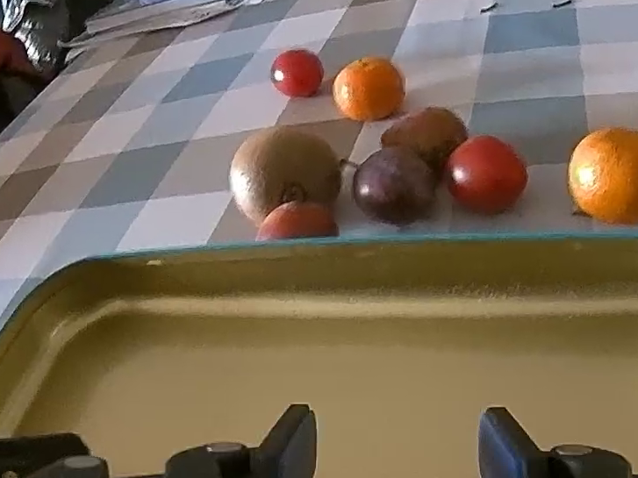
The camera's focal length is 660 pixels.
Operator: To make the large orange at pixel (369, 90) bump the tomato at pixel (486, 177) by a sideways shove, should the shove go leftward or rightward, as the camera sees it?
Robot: rightward
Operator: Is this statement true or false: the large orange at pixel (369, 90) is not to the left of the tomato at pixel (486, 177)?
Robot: false
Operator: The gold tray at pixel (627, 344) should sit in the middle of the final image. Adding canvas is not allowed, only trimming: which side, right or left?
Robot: left
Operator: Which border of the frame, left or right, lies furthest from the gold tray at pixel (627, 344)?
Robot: left
